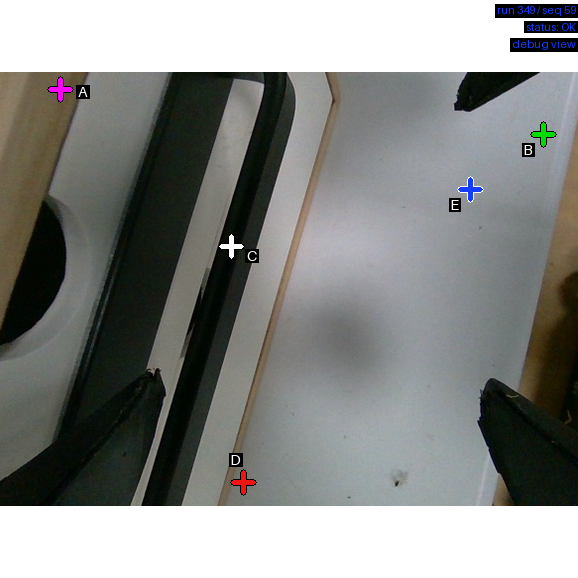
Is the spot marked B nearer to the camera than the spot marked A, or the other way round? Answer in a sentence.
The closer one is the spot marked A.
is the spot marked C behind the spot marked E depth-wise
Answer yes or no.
no
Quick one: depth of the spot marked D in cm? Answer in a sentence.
The spot marked D sits about 26.7 cm away.
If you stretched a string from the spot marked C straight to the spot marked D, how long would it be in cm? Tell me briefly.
About 21.1 cm.
